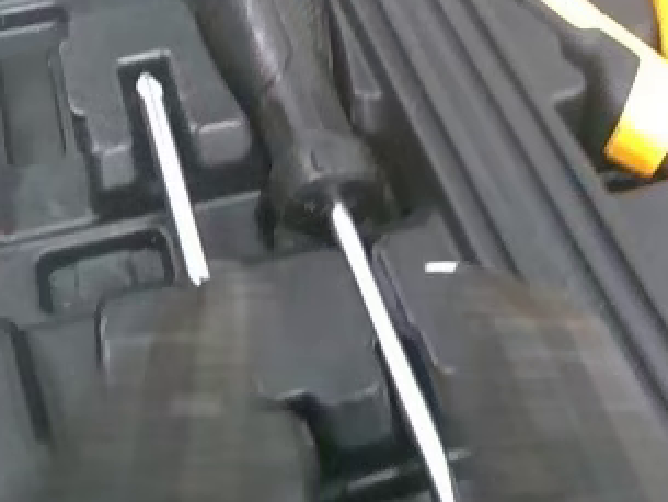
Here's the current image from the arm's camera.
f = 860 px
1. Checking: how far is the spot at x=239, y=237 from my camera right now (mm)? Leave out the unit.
164
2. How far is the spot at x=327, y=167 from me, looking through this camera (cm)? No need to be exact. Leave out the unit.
16
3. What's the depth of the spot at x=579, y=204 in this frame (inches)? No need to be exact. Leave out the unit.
6
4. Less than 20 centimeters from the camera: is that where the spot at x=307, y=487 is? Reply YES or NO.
YES
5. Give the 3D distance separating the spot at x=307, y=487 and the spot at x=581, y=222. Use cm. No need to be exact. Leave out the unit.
7
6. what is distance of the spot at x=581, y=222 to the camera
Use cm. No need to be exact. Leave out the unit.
15
